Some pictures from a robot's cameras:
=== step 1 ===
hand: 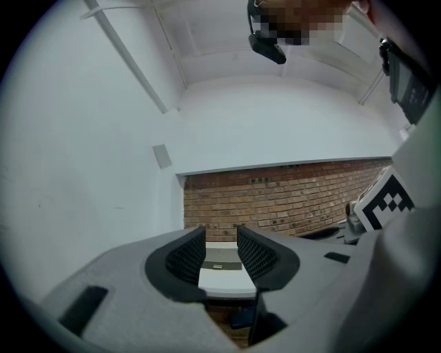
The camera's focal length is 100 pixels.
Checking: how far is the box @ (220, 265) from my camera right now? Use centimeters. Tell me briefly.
About 42.2 cm.
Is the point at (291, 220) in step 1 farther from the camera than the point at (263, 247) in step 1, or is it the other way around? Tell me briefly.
The point at (291, 220) in step 1.
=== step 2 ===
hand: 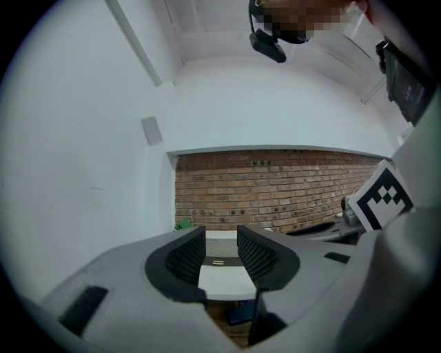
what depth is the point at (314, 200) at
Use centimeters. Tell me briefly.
It's about 76.5 cm away.
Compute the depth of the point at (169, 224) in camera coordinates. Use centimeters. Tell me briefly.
The point at (169, 224) sits about 74.7 cm away.
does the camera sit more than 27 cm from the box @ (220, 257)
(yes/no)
yes
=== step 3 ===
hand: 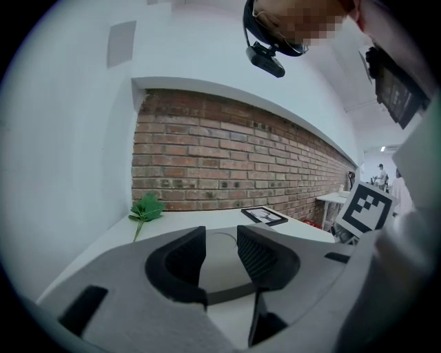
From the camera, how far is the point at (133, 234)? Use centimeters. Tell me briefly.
Around 25.3 cm.
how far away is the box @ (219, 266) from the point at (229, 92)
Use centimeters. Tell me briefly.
I'd say 70.6 cm.
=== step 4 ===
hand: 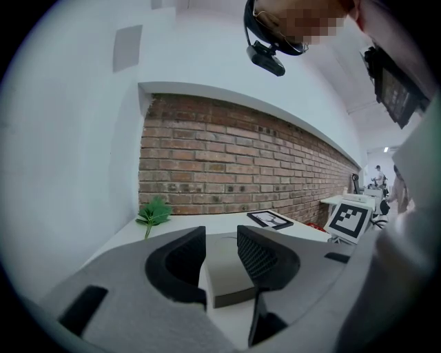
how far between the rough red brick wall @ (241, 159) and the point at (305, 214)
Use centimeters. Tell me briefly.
85.2 cm or so.
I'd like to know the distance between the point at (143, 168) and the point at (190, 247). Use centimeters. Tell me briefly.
I'd say 55.4 cm.
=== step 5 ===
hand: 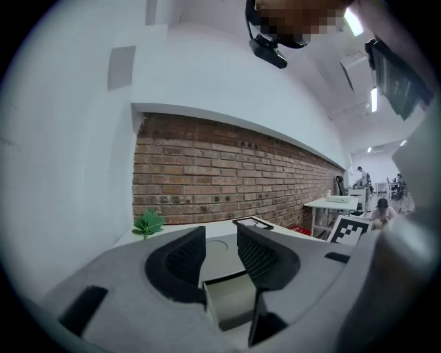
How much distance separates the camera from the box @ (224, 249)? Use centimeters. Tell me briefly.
Close to 26.8 cm.
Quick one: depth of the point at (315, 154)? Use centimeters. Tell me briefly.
I'd estimate 119.5 cm.
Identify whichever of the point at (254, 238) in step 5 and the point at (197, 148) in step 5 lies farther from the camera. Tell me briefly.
Farther: the point at (197, 148) in step 5
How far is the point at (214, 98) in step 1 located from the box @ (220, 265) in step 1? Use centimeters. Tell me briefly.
~171.4 cm
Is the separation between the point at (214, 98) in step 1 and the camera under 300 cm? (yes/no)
yes
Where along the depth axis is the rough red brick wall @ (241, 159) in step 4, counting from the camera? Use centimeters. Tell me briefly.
The depth is 62.1 cm.
